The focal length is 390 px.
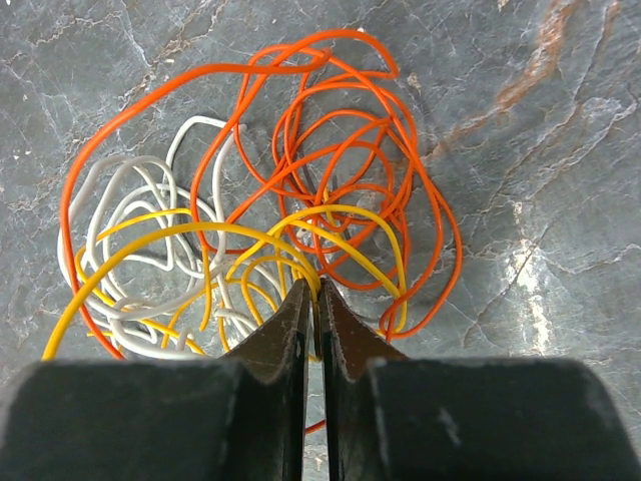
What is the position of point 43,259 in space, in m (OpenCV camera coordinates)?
(-0.162, 0.010, 0.228)

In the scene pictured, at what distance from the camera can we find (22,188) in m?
0.221

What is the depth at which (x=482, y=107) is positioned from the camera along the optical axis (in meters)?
0.131

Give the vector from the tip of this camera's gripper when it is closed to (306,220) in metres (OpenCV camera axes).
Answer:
(-0.002, -0.026, 0.002)

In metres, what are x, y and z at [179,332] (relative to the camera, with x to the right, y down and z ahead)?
(-0.070, 0.046, 0.196)

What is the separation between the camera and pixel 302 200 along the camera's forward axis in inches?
6.25

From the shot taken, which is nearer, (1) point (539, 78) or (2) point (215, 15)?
(1) point (539, 78)

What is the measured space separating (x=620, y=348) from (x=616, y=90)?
0.084m

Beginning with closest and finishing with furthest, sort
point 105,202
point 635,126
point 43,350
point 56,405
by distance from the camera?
point 56,405, point 635,126, point 105,202, point 43,350

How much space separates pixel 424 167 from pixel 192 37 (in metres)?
0.110

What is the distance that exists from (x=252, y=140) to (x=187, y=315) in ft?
0.309

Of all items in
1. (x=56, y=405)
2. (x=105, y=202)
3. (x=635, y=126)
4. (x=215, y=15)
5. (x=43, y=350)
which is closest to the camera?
(x=56, y=405)

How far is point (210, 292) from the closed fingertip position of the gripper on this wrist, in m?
0.053

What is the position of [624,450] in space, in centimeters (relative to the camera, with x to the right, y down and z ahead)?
(2.4, 1.6, 3.0)

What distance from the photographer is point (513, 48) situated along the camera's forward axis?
0.124 metres

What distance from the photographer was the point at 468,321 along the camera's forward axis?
14.8cm

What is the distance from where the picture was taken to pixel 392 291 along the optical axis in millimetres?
143

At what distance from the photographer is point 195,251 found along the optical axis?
0.185m

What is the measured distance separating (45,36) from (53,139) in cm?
4.9

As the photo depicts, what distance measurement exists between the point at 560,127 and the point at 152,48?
16.5 centimetres

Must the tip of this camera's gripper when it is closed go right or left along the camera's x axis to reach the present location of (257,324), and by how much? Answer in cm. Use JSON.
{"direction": "left", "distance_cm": 2.5}

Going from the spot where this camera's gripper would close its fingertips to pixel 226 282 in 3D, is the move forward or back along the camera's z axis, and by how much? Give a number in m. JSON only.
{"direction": "forward", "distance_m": 0.029}

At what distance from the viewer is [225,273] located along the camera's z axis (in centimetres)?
18.1

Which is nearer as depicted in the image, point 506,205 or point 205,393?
point 205,393

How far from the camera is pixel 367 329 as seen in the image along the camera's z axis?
0.097 m

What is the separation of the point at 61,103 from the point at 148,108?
5.6 cm

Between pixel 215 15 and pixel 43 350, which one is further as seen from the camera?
pixel 43 350
